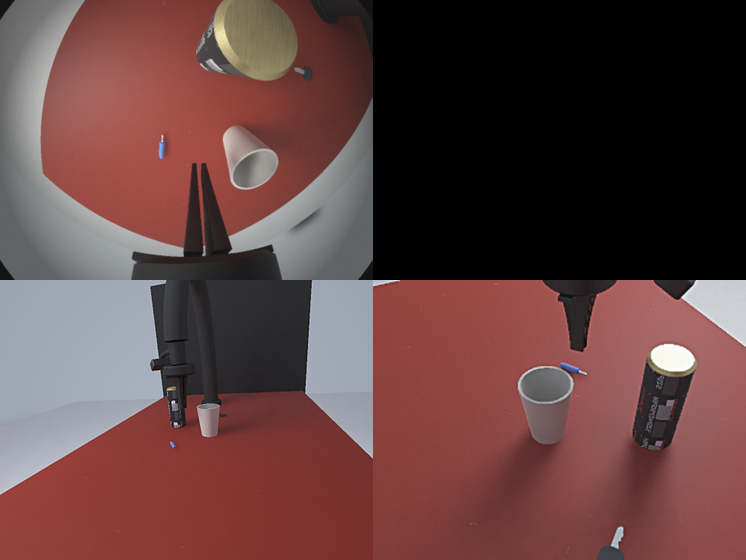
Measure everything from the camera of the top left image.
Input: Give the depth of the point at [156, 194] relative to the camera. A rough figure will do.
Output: About 0.30 metres.
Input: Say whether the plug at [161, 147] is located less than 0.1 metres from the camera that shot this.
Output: Nope.
